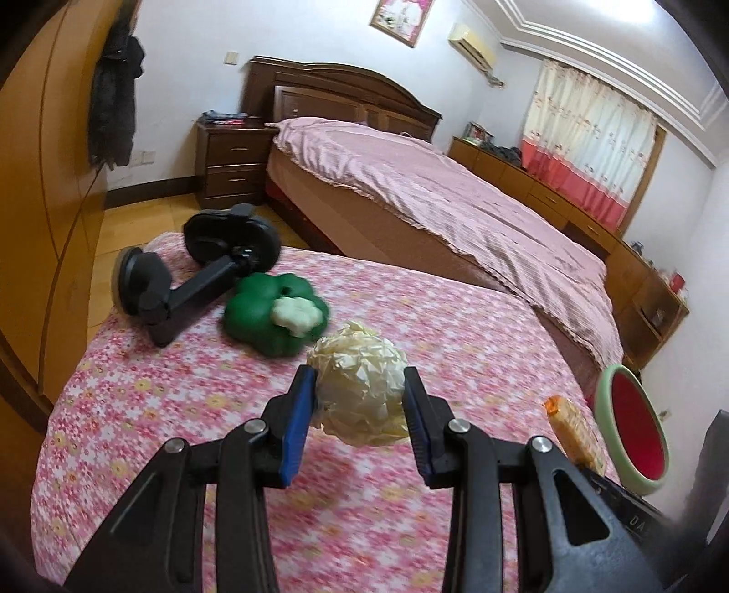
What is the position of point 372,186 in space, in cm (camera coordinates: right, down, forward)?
(4.4, -44.6, 102.7)

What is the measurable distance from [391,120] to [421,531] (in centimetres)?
266.5

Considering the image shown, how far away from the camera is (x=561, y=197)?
88.52 inches

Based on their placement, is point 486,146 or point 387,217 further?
point 486,146

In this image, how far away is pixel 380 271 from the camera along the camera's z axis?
0.36 metres

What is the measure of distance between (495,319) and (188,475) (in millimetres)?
388

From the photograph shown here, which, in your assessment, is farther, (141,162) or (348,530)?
(141,162)

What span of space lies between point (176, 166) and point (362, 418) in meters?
1.97

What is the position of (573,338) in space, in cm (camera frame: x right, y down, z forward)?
(59.4, 10.2, 61.7)

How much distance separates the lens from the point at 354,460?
0.17 m

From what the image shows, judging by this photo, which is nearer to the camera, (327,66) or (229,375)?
(229,375)

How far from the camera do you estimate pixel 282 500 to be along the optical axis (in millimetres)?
134

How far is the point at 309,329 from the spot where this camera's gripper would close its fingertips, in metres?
0.10

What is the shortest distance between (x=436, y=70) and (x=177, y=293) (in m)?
3.13

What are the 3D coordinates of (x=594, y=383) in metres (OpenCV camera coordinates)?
(0.695, 0.245, 0.594)

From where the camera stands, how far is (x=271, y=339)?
0.684 ft

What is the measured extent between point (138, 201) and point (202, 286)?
1841 mm

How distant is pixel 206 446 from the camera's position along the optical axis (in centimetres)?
6.9

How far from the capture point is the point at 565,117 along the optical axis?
6.643ft

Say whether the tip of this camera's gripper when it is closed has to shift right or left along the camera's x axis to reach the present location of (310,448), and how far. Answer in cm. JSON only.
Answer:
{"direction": "left", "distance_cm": 3.4}

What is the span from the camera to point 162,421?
142 millimetres

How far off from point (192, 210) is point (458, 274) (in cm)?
149.5

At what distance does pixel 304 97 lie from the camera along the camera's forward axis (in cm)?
152.6

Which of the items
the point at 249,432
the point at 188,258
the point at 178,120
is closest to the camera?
the point at 249,432

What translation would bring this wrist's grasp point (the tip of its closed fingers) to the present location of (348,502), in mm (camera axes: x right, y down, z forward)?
(-8, 92, 14)

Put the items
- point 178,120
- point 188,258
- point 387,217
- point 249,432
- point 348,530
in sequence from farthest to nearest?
point 178,120, point 387,217, point 188,258, point 348,530, point 249,432

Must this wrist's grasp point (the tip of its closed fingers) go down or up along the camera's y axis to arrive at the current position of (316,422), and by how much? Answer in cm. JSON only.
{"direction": "down", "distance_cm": 1.8}
